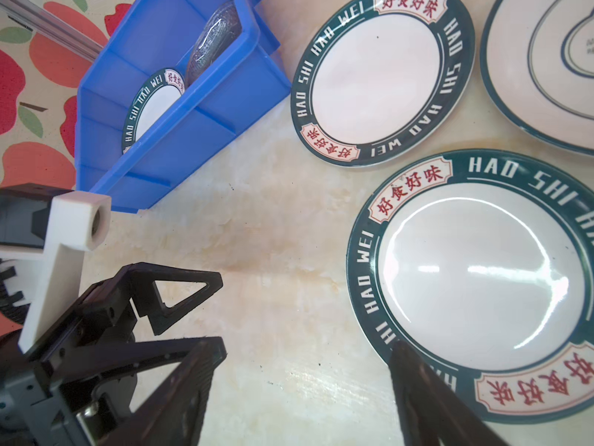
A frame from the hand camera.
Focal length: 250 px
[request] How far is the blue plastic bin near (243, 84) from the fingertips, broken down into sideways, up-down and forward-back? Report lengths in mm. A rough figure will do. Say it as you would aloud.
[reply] sixty-two millimetres left / eighty-two millimetres up / two hundred fifty-four millimetres forward
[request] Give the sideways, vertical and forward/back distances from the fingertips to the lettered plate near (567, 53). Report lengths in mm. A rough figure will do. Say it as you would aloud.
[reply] two hundred millimetres right / one hundred four millimetres up / one hundred fifty-one millimetres forward
